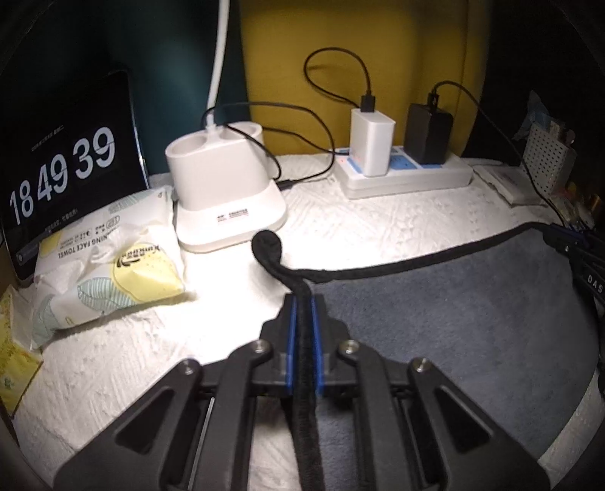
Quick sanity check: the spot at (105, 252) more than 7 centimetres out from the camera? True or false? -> true
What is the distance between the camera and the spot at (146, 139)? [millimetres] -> 196
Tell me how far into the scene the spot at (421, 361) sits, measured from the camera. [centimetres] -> 6.5
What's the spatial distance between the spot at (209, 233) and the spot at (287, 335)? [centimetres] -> 12.5
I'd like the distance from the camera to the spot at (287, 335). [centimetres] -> 8.3
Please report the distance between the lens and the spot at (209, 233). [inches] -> 7.0
